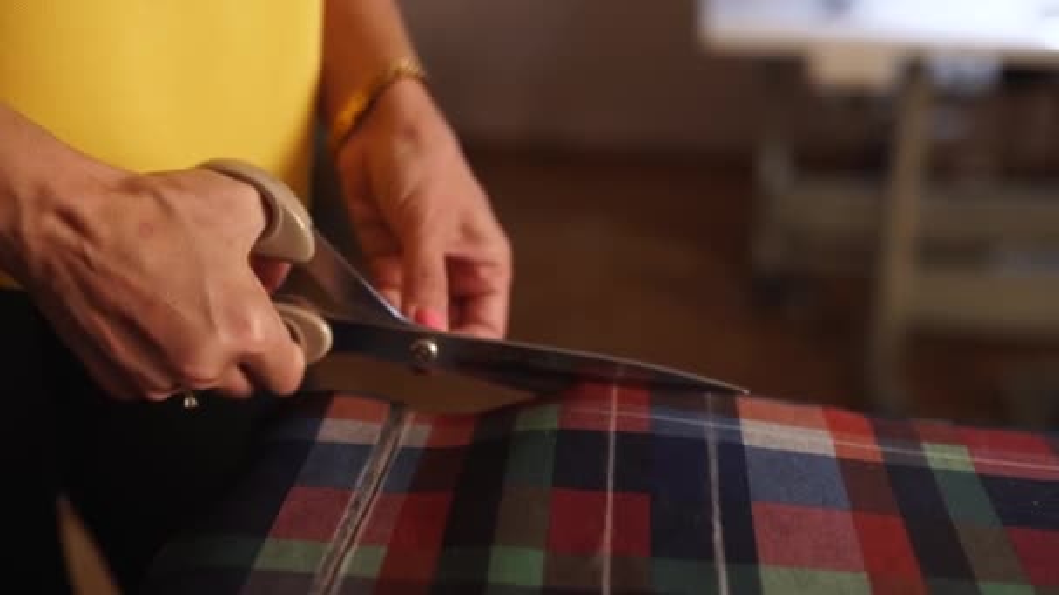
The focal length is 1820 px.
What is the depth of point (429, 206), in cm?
77.3
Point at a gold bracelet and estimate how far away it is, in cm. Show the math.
Position in the image: (370, 98)
Edge pixels: (330, 143), (413, 60)
Apparent span = √((413 − 330)² + (143 − 60)²) = 117 px
True span ≈ 5.2 cm
Depth = focal length × true span / apparent span = 1820 × 5.2 / 117 = 80.9 cm
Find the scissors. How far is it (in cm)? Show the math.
Position in the image: (401, 341)
Edge pixels: (202, 164), (741, 388)
Apparent span = √((741 − 202)² + (388 − 164)²) = 584 px
True span ≈ 22.8 cm
Depth = focal length × true span / apparent span = 1820 × 22.8 / 584 = 71.1 cm
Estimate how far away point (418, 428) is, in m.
0.699
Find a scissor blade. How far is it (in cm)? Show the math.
Position in the image: (507, 362)
Edge pixels: (337, 341), (744, 390)
Apparent span = √((744 − 337)² + (390 − 341)²) = 410 px
True span ≈ 16.0 cm
Depth = focal length × true span / apparent span = 1820 × 16.0 / 410 = 71.0 cm
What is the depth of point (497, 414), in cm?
70.2
